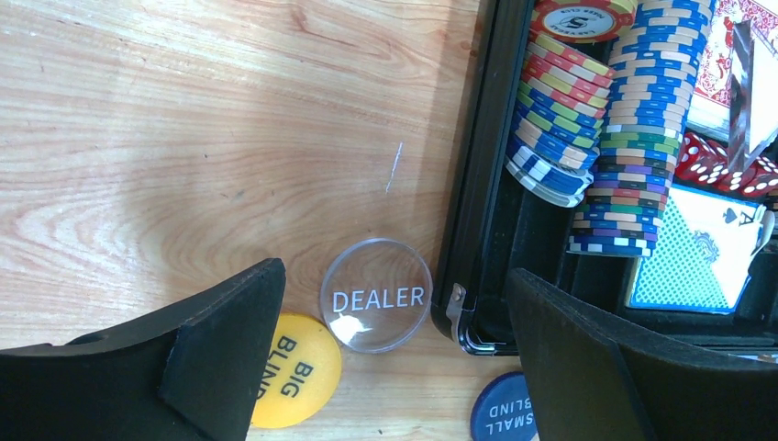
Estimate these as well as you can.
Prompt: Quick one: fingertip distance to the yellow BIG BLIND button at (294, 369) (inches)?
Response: 2.3 in

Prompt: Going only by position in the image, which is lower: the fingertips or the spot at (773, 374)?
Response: the spot at (773, 374)

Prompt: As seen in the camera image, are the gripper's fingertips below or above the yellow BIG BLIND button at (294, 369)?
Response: above

